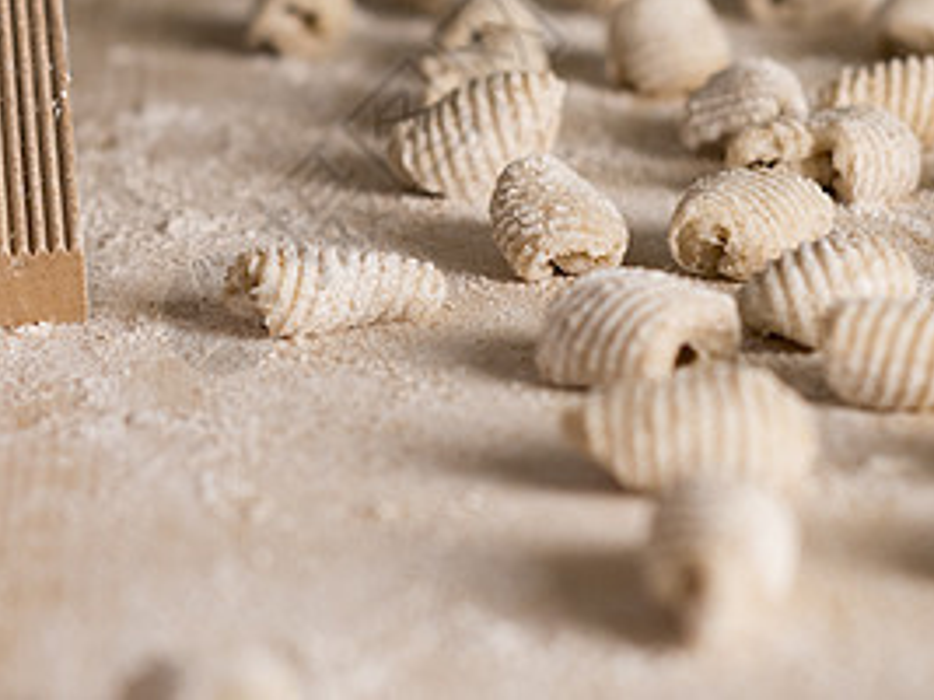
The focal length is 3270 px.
(1) How long is the ridged gnocchi located at (697, 428) in actual size?
Solution: 0.03 m
(2) Report the depth value at the ridged gnocchi located at (697, 428).
Solution: 0.45 m
